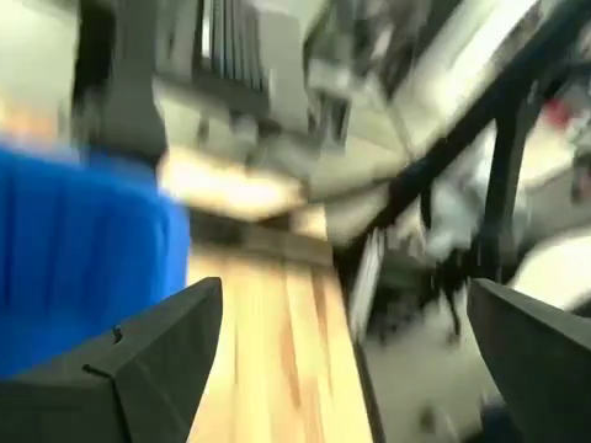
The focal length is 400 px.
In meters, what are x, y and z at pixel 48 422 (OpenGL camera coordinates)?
(-0.029, -0.023, -0.047)

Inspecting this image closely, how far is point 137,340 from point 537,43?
1.625 ft

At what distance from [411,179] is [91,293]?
444 mm

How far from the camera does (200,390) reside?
91 mm

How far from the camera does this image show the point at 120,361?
0.206 feet

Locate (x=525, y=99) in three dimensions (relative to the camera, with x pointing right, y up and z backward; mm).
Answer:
(265, 141, -448)

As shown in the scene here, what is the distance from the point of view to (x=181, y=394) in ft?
0.267

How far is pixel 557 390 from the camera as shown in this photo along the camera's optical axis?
7.1 centimetres

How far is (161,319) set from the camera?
8.0 centimetres

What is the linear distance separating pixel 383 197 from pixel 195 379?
58.1 centimetres

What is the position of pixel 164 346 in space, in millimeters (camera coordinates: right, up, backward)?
(-24, -23, -74)

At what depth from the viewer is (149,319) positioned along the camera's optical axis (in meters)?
0.080

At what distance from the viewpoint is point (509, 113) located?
46.1 cm

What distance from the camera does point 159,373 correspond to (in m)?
0.072

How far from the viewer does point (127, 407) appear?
63mm

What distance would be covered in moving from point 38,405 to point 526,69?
51.4 centimetres

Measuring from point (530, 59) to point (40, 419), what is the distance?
0.513m
